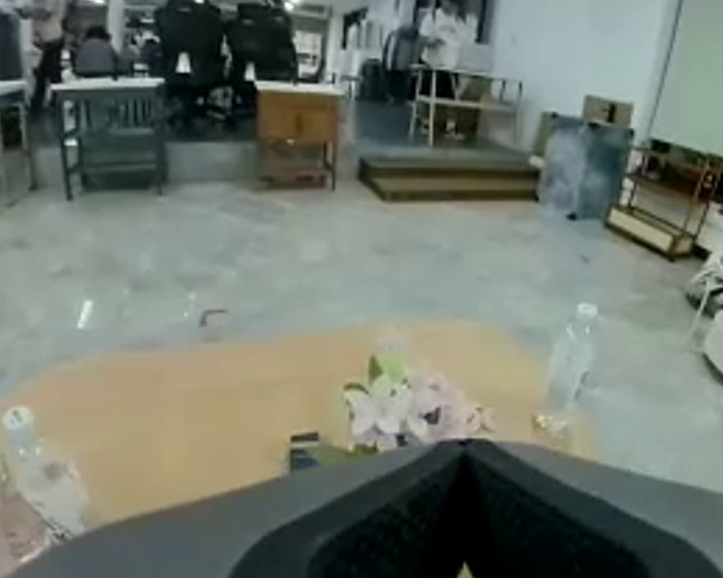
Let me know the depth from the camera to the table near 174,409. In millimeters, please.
~664 millimeters
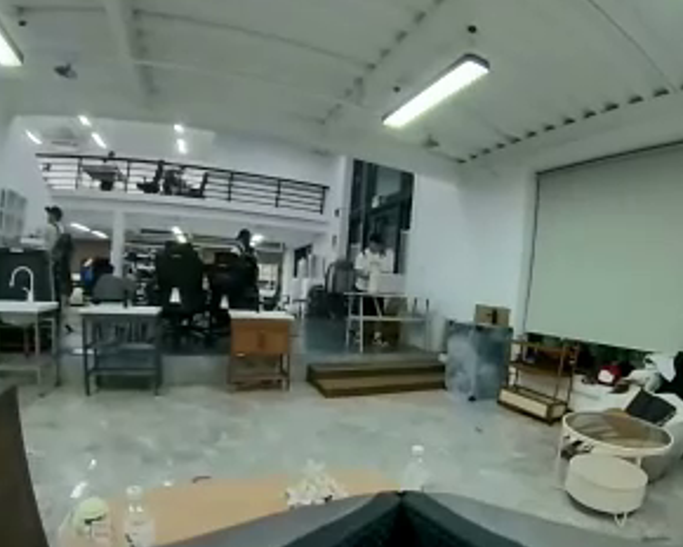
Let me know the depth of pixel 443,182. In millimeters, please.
~4925 millimeters
